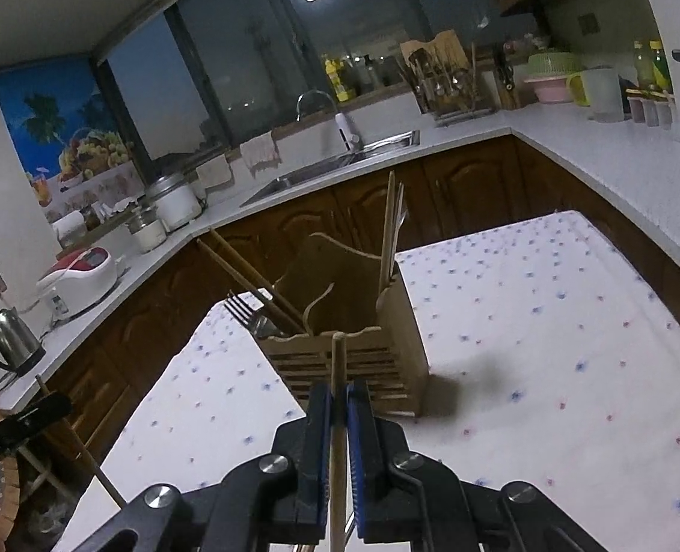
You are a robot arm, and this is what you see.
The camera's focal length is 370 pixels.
Operator: At what distance from the camera does the point at x=33, y=170 appear? Round it. Answer in a sentence.
Robot: From where the picture was taken, the point at x=33, y=170 is about 144 cm away.
Operator: Give me the range from the camera to the point at x=279, y=528. Round it. Answer in a sentence.
Robot: From the viewpoint of this photo, the point at x=279, y=528 is 6 cm away.
Operator: From this vantage point, how far off is the point at x=39, y=444? Round it. Answer in a sentence.
Robot: Looking through the camera, the point at x=39, y=444 is about 82 cm away.
